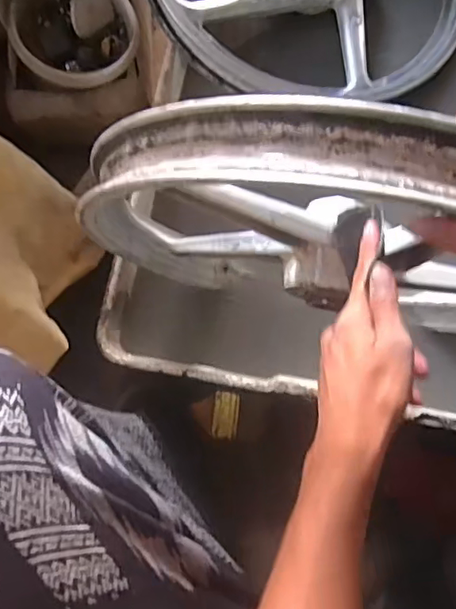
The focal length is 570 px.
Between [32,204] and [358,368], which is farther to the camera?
[32,204]

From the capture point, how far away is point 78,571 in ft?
1.04

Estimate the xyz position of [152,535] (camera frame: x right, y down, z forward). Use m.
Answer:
(-0.043, 0.134, 0.358)

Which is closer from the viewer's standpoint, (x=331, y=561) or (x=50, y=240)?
(x=331, y=561)

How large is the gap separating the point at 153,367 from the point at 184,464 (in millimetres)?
133

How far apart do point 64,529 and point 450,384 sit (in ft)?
1.64

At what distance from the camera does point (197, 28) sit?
2.155ft

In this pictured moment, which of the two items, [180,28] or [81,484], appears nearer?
[81,484]

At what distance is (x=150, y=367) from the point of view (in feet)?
2.08

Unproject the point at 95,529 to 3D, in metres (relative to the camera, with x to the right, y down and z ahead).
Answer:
(-0.070, 0.119, 0.327)

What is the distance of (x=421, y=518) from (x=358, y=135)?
56.7cm

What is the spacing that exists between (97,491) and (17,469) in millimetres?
48

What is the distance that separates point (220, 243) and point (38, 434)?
0.28 m

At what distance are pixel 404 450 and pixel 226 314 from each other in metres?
0.29

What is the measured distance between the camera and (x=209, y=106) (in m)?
0.32

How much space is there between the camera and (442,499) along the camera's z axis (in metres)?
0.71

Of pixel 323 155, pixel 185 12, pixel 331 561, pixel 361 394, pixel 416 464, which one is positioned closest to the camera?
pixel 323 155

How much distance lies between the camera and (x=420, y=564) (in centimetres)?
69.7

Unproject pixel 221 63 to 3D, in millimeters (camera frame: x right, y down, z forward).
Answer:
(-8, -293, 670)

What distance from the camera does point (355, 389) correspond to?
38.6 centimetres

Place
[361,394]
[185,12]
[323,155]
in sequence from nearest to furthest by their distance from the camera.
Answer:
1. [323,155]
2. [361,394]
3. [185,12]

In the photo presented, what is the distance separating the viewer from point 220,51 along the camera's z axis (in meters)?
0.66

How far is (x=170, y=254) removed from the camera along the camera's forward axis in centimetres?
60.3
